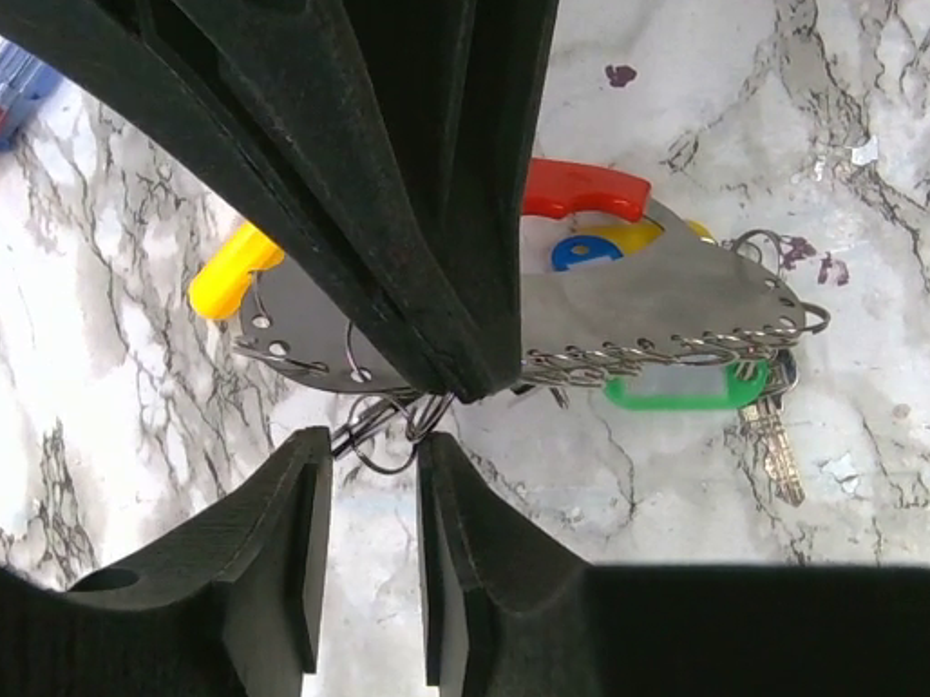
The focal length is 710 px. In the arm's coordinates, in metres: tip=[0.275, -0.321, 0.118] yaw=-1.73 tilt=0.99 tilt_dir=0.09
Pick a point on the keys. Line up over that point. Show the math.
Keys: at (686, 391)
Spot straight below the gripper: (486, 435)
Error right in the picture ≈ 0.065 m
Error up in the picture ≈ 0.013 m
Picture right, in the arm's axes = (cos(yaw), sin(yaw)) = (cos(-1.73), sin(-1.73)) = (-0.159, -0.987)
Picture up, in the arm's axes = (-sin(yaw), cos(yaw)) = (0.987, -0.159)
Move = error right * picture right + error up * picture up = 0.065 * (-0.159, -0.987) + 0.013 * (0.987, -0.159) = (0.002, -0.066) m
New position = tip + move = (0.275, -0.321) + (0.002, -0.066) = (0.277, -0.387) m
Length of the move = sqrt(0.002^2 + (-0.066)^2) = 0.066 m
Lined up already (within 0.02 m)? 0.066 >= 0.02, so no
